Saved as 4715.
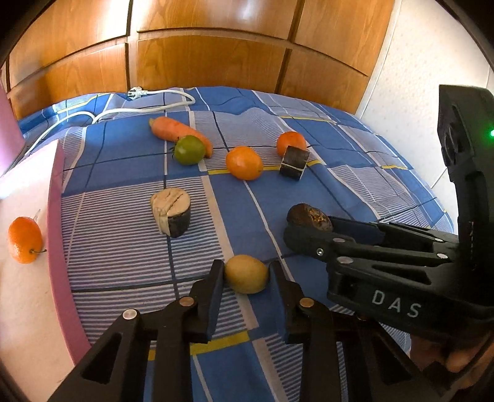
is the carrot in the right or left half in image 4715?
left
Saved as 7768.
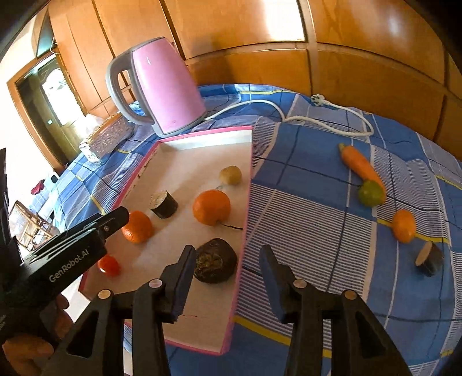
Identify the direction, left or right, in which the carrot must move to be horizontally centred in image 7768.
left
